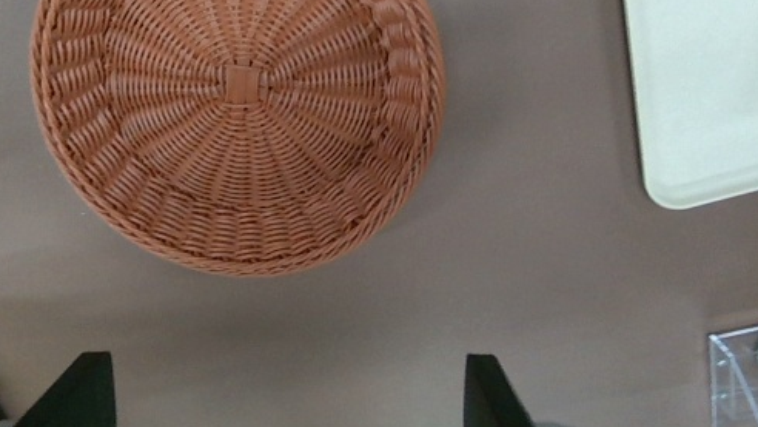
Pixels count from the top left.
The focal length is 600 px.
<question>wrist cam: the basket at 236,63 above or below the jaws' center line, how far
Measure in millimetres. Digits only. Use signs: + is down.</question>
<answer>-84</answer>
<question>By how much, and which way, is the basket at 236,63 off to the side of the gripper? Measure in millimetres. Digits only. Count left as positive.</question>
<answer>63</answer>
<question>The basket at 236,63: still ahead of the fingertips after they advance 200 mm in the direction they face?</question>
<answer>Yep.</answer>
